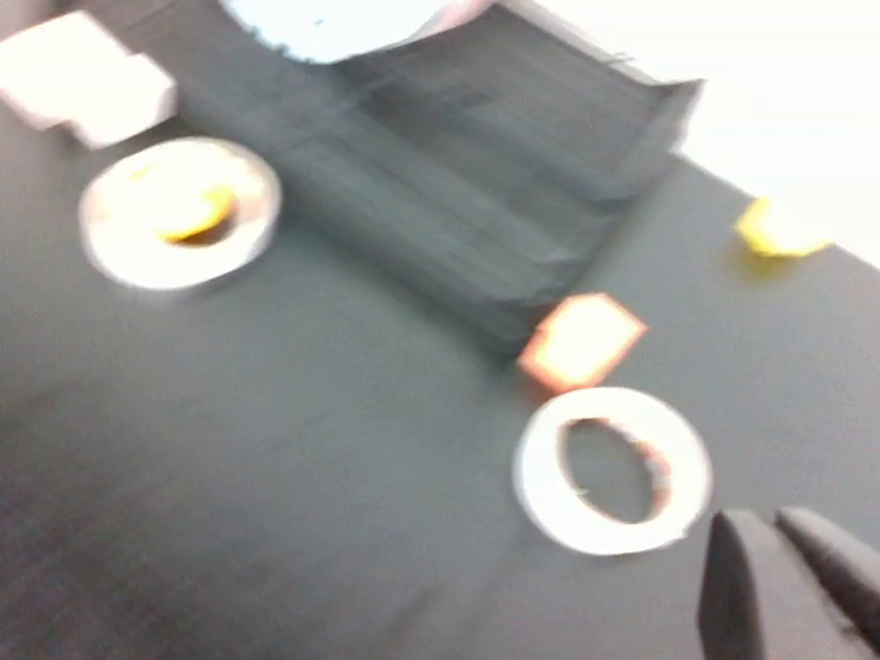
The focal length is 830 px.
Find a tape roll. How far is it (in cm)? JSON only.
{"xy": [649, 425], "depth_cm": 49.3}
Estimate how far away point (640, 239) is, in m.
0.59
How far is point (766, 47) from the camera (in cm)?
62.1
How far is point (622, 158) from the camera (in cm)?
60.6
